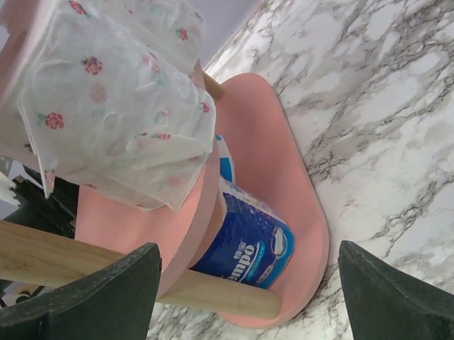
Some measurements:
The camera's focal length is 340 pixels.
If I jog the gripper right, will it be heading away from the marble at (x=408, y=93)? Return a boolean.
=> False
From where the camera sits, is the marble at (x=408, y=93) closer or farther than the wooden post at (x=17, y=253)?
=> farther
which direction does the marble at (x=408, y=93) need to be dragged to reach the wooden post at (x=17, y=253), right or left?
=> left
